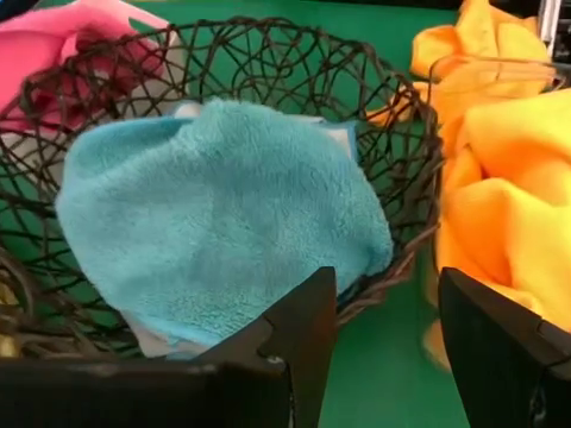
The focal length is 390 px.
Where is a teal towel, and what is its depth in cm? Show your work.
Position in the image: (214, 202)
Opposite edges: (80, 267), (346, 156)
Size in pixels = √((346 − 80)² + (267 − 156)²) = 288 px
Real size ≈ 15.6 cm
Distance from the camera = focal length × real size ÷ size in pixels = 390 × 15.6 ÷ 288 = 21.1 cm
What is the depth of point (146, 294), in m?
0.205
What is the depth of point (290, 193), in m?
0.205
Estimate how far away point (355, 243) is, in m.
0.222
